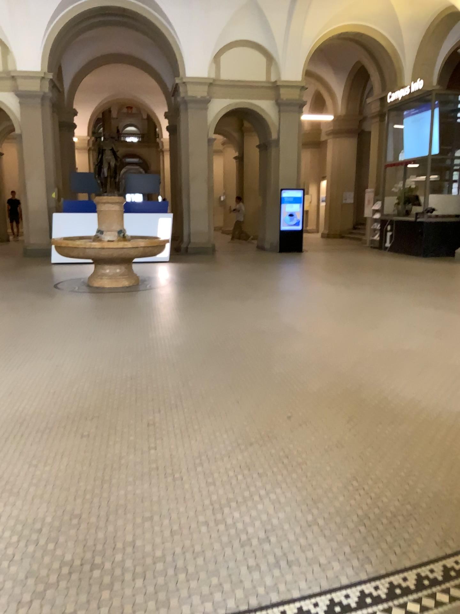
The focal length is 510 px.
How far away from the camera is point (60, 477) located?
103 inches

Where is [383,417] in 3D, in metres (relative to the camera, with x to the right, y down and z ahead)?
(0.99, 0.73, 3.34)

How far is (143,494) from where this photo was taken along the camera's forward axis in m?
2.47

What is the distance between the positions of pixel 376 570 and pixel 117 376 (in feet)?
8.74

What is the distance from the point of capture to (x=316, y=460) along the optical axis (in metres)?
2.78

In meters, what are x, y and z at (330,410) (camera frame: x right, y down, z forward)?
(0.67, 0.71, 3.46)

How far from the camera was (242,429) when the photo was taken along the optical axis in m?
3.18

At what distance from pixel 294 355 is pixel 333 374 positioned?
564 millimetres

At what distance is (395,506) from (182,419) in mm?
1447

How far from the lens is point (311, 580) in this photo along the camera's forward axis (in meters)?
1.89

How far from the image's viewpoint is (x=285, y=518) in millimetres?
2283

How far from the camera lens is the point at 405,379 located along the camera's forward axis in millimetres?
4070

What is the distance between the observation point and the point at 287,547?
2.09 meters

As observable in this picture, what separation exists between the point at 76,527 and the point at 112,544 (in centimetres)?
21

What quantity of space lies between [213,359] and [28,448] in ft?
6.40

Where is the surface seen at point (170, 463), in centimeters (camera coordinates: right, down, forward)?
(-33, 85, 277)

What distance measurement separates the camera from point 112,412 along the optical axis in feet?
11.2
